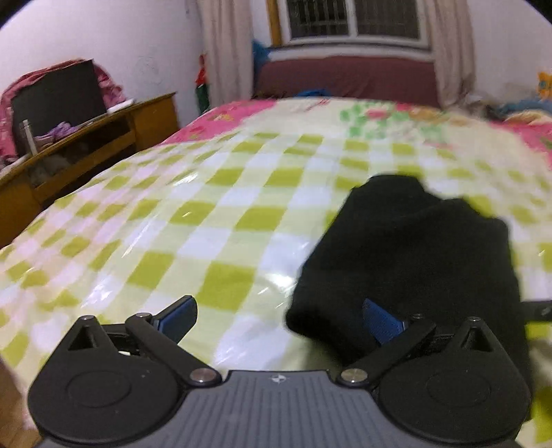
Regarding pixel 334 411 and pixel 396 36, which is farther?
pixel 396 36

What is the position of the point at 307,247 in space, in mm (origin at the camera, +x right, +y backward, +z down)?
(33, -273, 9)

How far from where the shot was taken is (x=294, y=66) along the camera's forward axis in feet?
5.986

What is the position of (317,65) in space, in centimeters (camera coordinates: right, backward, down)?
(33.3, -176.0, -142.6)

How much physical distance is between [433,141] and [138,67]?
200.2 centimetres

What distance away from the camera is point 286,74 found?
73.80 inches

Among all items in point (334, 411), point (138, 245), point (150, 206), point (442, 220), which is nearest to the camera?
point (334, 411)

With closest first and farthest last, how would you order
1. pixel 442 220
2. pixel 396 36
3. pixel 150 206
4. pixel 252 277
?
1. pixel 442 220
2. pixel 252 277
3. pixel 150 206
4. pixel 396 36

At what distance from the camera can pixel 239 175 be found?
0.429 meters

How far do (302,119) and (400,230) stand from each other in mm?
695

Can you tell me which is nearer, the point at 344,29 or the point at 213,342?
the point at 213,342

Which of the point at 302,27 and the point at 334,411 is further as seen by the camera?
the point at 302,27

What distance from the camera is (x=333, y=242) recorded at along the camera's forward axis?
0.611 ft

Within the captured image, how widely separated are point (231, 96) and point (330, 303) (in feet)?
7.652

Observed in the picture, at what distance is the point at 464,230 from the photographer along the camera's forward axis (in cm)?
18.9

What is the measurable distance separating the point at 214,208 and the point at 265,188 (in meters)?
0.082

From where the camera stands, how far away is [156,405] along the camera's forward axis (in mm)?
46

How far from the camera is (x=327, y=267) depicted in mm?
172

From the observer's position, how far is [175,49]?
5.554 feet

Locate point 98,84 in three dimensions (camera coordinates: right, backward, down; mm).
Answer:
(-1102, -1090, -959)

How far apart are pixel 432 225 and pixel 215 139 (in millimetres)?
611

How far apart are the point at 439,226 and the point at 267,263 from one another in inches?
6.69

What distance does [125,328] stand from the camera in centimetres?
8.6
